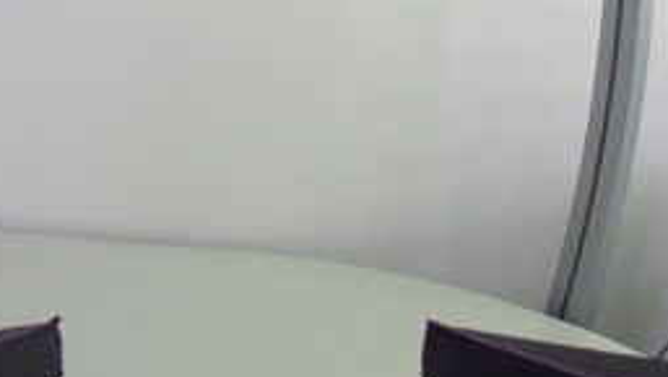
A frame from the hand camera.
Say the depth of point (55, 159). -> Approximately 731 millimetres
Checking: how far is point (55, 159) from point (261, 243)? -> Approximately 311 millimetres
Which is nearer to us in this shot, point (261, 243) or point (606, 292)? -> Point (261, 243)
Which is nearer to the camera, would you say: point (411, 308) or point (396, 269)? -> Point (411, 308)
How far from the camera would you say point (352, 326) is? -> Approximately 608 millimetres
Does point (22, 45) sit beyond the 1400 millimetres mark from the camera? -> No
